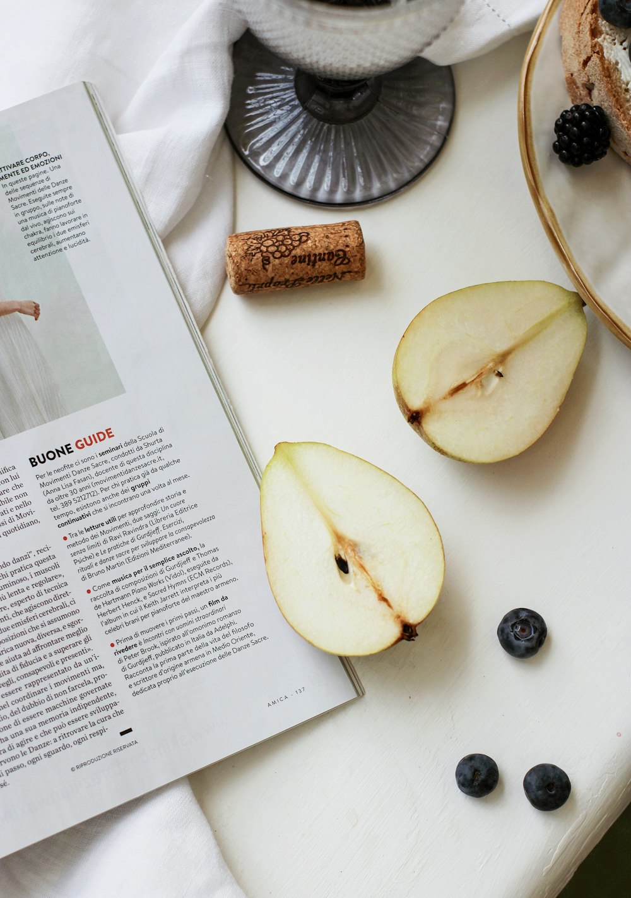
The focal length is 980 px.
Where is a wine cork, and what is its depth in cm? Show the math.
Pixel: (295, 257)
Edge pixels: (225, 266), (363, 248)
Span in pixels = √((363 − 225)² + (266 − 248)²) = 139 px
True span ≈ 4.6 cm
Distance = focal length × true span ÷ span in pixels = 980 × 4.6 ÷ 139 = 32.4 cm
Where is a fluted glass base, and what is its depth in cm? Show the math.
Pixel: (337, 127)
Edge pixels: (226, 119), (447, 134)
Span in pixels = √((447 − 226)² + (134 − 119)²) = 222 px
True span ≈ 7.7 cm
Distance = focal length × true span ÷ span in pixels = 980 × 7.7 ÷ 222 = 34.0 cm
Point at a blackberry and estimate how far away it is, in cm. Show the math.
Pixel: (582, 135)
Edge pixels: (570, 164), (592, 106)
Span in pixels = √((592 − 570)² + (164 − 106)²) = 62 px
True span ≈ 2.0 cm
Distance = focal length × true span ÷ span in pixels = 980 × 2.0 ÷ 62 = 31.6 cm
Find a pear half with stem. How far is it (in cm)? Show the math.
Pixel: (346, 549)
Edge pixels: (286, 443), (399, 640)
Span in pixels = √((399 − 286)² + (640 − 443)²) = 227 px
True span ≈ 7.2 cm
Distance = focal length × true span ÷ span in pixels = 980 × 7.2 ÷ 227 = 31.1 cm
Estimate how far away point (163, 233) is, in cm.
33.1
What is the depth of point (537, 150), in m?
0.319
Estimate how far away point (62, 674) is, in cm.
31.6
